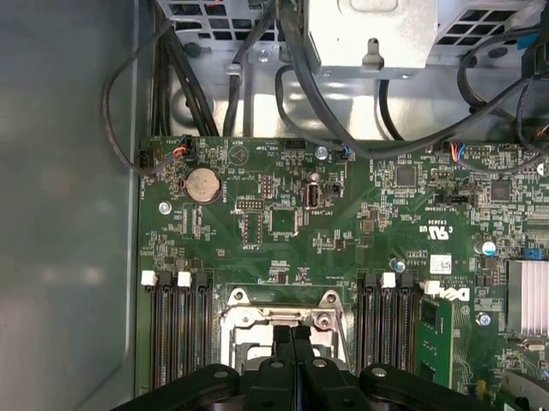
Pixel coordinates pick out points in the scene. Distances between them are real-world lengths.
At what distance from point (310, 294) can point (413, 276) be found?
59mm

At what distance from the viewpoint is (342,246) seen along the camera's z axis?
0.206 m

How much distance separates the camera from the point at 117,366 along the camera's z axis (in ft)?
0.617

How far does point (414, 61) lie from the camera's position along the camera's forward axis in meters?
0.125

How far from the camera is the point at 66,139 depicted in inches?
5.46

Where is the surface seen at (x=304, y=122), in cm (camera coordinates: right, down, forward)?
(2.1, -5.7, 22.0)

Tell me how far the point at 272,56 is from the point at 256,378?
0.625 ft

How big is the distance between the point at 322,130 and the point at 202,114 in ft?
0.253

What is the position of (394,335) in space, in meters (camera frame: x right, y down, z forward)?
(0.073, 0.075, 0.202)

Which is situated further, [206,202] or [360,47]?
[206,202]

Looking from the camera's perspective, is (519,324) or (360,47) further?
(519,324)

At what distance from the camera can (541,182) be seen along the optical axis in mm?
206

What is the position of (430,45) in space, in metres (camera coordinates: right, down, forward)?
(0.059, -0.061, 0.125)

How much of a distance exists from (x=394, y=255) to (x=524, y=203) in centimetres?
8.6

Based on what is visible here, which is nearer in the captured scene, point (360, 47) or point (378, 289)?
point (360, 47)

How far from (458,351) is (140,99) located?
0.248 meters

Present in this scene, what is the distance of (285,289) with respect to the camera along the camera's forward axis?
206 millimetres

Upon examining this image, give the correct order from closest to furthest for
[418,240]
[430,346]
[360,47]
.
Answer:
1. [360,47]
2. [430,346]
3. [418,240]

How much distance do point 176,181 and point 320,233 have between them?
9.3 cm

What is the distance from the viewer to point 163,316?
0.671 feet

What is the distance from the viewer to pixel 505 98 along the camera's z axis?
7.32 inches

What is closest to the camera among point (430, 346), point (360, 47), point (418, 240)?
point (360, 47)

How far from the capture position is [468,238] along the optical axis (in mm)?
205
